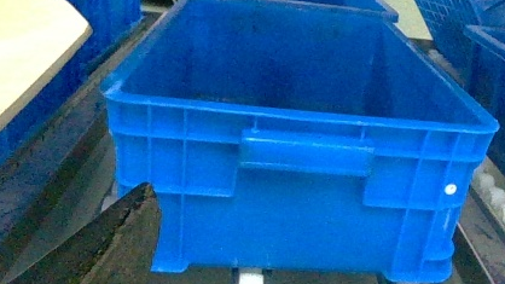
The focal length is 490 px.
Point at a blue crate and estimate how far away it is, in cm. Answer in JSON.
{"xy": [300, 142], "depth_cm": 36.0}
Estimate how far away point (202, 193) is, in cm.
38.5
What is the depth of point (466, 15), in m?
0.878
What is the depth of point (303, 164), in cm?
36.7
